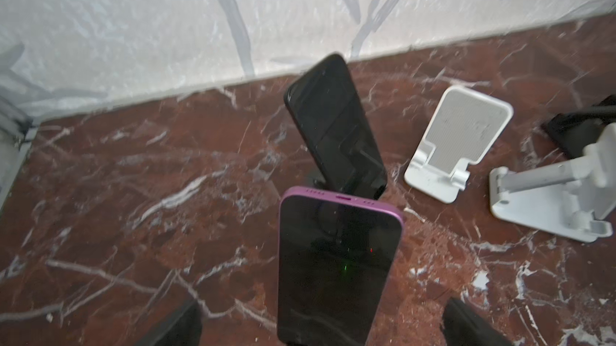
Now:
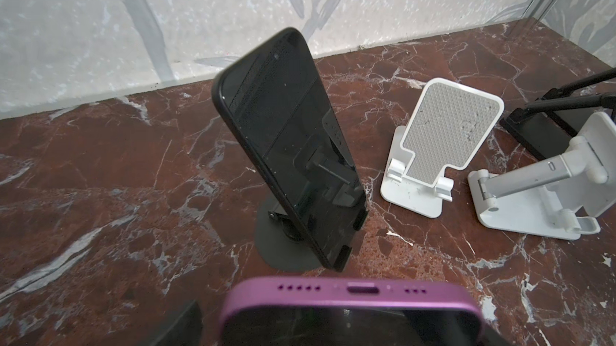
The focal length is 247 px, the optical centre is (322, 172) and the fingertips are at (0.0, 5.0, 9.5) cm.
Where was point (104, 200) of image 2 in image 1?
[208, 159]
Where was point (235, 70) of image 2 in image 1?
[297, 83]
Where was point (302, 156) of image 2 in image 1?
[348, 142]
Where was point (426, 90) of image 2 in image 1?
[445, 95]
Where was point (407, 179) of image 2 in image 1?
[428, 168]
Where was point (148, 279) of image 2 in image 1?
[232, 212]
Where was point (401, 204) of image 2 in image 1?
[420, 188]
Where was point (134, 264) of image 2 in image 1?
[225, 202]
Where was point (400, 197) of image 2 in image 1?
[421, 182]
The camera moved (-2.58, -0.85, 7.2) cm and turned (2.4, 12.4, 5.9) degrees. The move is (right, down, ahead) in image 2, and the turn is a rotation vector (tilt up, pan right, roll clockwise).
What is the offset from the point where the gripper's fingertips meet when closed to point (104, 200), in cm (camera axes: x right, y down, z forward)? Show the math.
Match in image 1: (208, 159)
Lens distortion: small
With the camera's turn undone = (208, 159) rotated by (-2.4, -12.4, -5.9) degrees = (135, 185)
Shift in x = 135 - 104 = 31 px
Pixels from centre = 135 - 322 = -187 px
Depth = (focal length · move right - pixels from centre · move ahead) / shift = (247 · (-2.58) - (-187) · 7.2) / 31 = (-637.26 - (-1346.4)) / 31 = 709.14 / 31 = 22.9 cm
Right of the camera = (x - centre x) · depth / focal length = (104 - 322) · 22.9 / 247 = -20.2 cm
Down from the camera = (y - centre y) · depth / focal length = (200 - 172) · 22.9 / 247 = 2.6 cm
Offset = (right, down, depth) - fingertips = (-20.2, 2.6, 22.9) - (0.0, 5.0, 9.5) = (-20.2, -2.4, 13.4) cm
Between the fingers? no
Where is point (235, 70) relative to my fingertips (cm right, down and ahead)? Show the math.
Match in image 1: (297, 83)
Lens distortion: small, but non-square pixels can throw off triangulation
Depth by eye ≈ 11.2 cm
Right of the camera ≈ -4.0 cm
Down from the camera ≈ -4.4 cm
Offset = (right, down, depth) - fingertips = (-4.0, -4.4, 11.2) - (0.0, 5.0, 9.5) = (-4.0, -9.4, 1.7) cm
Between the fingers? no
